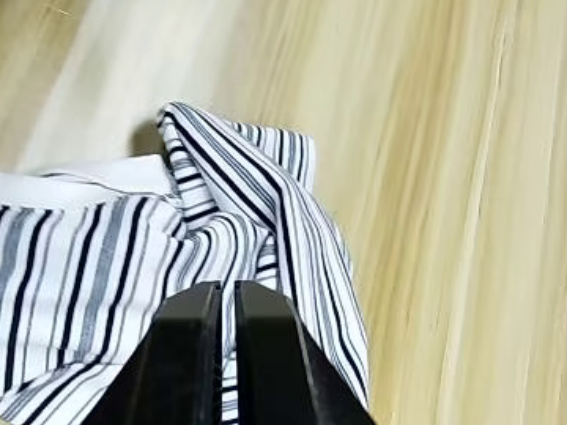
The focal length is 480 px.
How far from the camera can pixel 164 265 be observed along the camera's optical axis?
0.197 m

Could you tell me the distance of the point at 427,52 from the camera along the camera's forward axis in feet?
1.451

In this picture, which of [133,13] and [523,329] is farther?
[523,329]

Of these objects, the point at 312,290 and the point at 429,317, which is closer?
the point at 312,290

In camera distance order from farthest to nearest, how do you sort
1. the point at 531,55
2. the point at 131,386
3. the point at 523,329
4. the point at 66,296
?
the point at 531,55, the point at 523,329, the point at 66,296, the point at 131,386

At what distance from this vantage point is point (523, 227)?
508mm

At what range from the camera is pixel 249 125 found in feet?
0.987

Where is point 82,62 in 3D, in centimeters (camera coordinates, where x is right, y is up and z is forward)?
(-9.9, 7.4, 23.7)

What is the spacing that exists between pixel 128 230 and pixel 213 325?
12.2cm

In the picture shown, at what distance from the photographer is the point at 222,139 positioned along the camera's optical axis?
252 mm

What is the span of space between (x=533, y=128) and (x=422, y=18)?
0.648 ft

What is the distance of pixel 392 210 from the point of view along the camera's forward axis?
1.242 feet

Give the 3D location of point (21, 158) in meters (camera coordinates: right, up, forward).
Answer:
(-0.118, 0.025, 0.209)

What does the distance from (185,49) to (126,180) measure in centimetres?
9.2

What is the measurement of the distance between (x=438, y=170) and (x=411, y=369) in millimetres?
169

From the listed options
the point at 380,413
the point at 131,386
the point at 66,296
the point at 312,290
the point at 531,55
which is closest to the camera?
the point at 131,386

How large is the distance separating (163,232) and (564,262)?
0.509m

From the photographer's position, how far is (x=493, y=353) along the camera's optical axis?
43.9 cm

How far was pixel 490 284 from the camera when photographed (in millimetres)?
452

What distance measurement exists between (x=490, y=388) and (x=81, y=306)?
377 millimetres

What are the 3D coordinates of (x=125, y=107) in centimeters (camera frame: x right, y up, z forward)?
(-8.2, 5.4, 24.8)

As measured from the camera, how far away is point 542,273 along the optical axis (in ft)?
1.705

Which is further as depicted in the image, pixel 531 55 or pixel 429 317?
pixel 531 55
